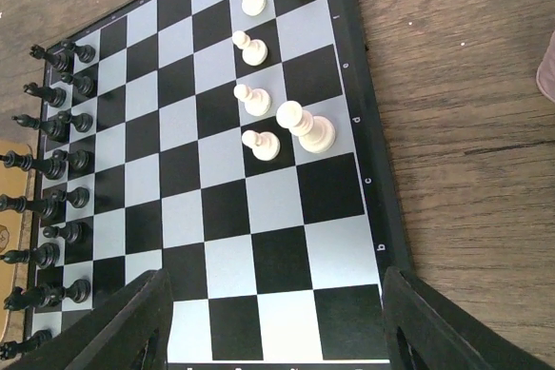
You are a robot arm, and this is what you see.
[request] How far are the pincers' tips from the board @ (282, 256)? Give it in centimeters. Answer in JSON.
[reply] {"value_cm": 10}
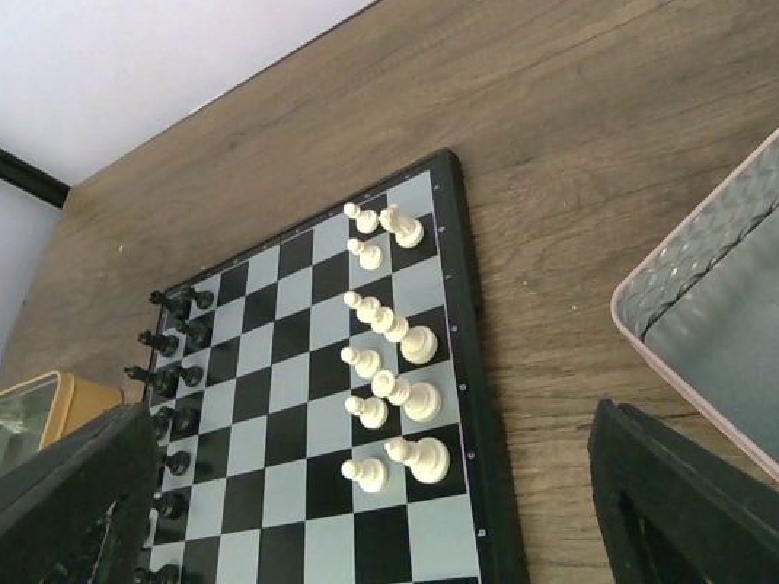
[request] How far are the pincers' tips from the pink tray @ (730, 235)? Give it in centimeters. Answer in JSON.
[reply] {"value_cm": 21}
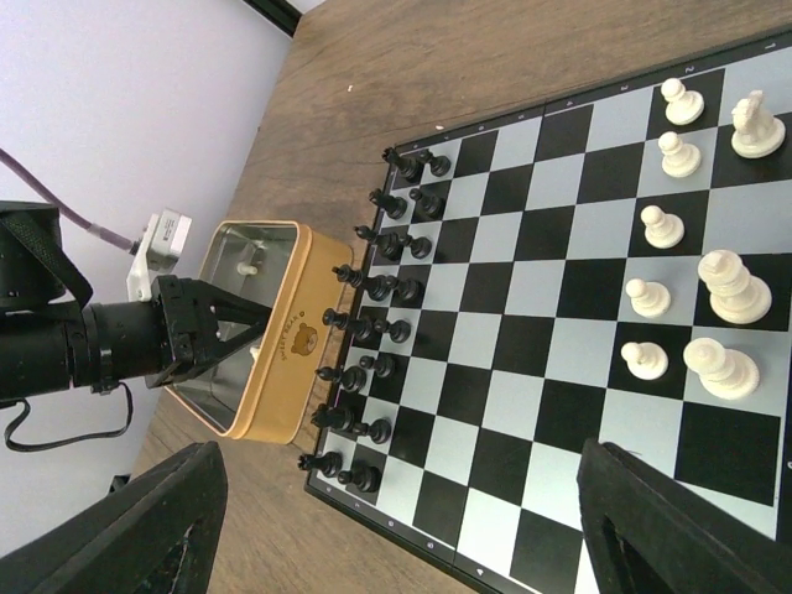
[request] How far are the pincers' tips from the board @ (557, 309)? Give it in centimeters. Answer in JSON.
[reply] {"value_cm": 18}
